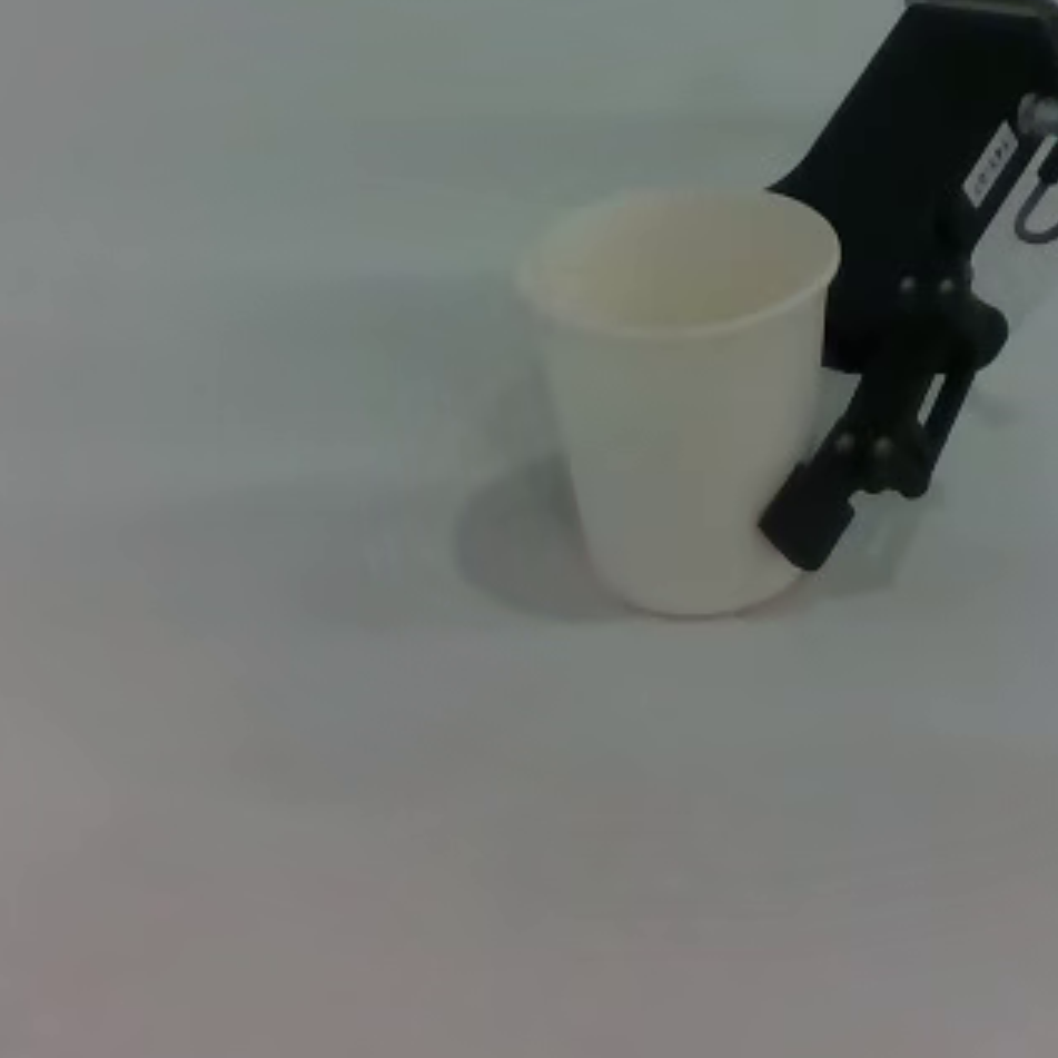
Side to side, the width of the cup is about 6 centimetres.
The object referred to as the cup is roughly 10 centimetres long.
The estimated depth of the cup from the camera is 43 centimetres.
